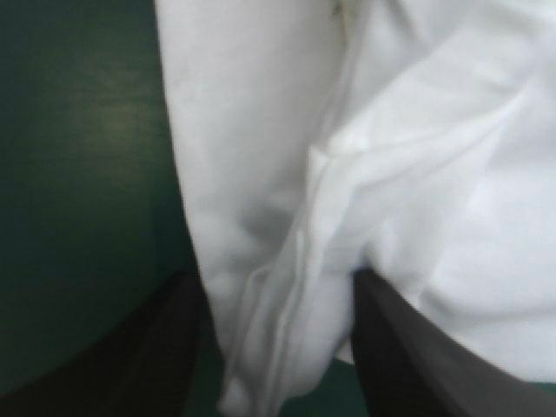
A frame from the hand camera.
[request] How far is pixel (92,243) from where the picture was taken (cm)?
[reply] 12.1
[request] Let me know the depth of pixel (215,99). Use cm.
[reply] 10.3
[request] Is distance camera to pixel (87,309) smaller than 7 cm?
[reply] No.
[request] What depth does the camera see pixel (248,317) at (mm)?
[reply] 115
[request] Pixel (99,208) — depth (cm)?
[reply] 11.7
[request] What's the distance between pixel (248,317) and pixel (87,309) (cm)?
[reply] 5.1
